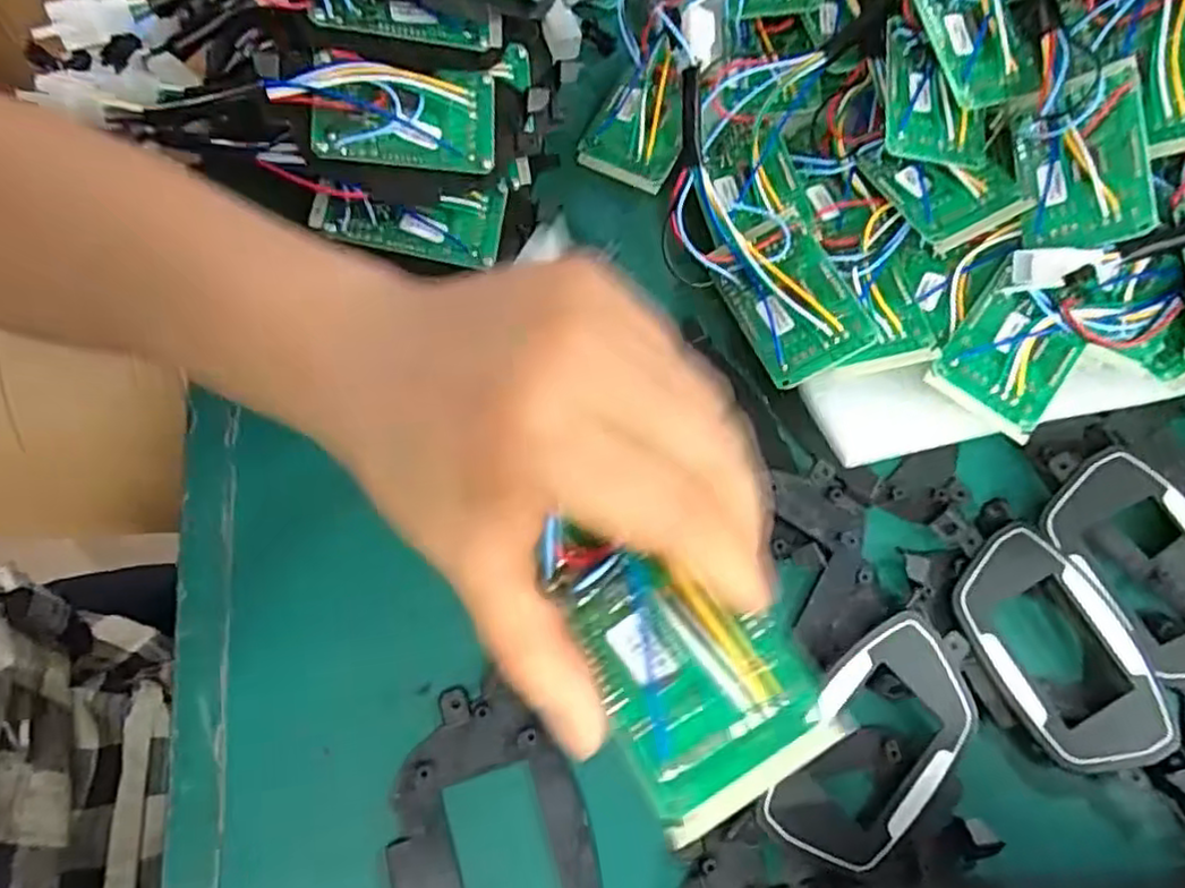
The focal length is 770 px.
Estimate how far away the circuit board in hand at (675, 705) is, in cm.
19.0
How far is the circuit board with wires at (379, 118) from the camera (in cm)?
33.4
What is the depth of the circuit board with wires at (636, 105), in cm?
38.8
